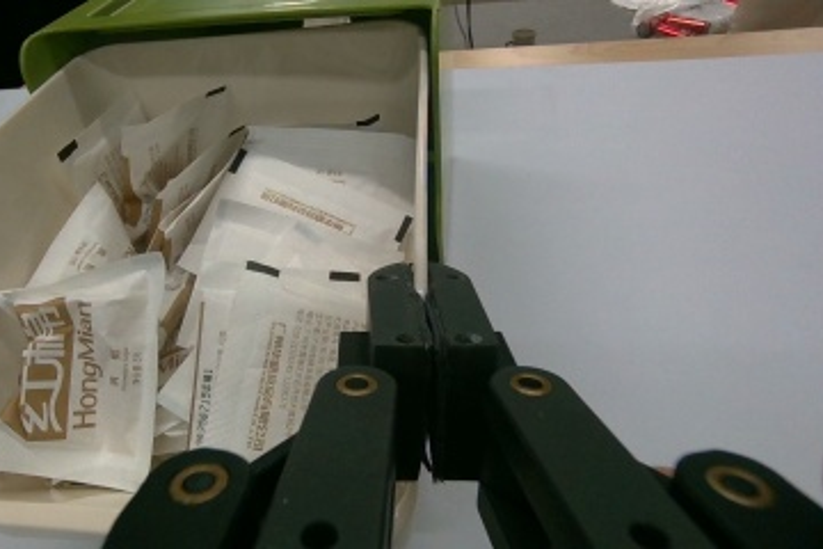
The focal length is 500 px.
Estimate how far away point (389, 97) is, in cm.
18.4
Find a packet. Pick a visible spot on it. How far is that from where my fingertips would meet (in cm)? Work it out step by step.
Where the fingertips would meet: at (413, 303), depth ≈ 11.2 cm
Packet: at (74, 371), depth ≈ 14.3 cm
Ahead = object depth - fingertip depth = 14.3 - 11.2 = 3.1 cm
Right of the fingertips ≈ -9.6 cm
Down from the fingertips ≈ 2.2 cm
Total distance = √(ahead² + right² + down²) = √(3.1² + (-9.6)² + 2.2²) = 10.3 cm
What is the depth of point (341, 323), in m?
0.15
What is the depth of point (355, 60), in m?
0.18
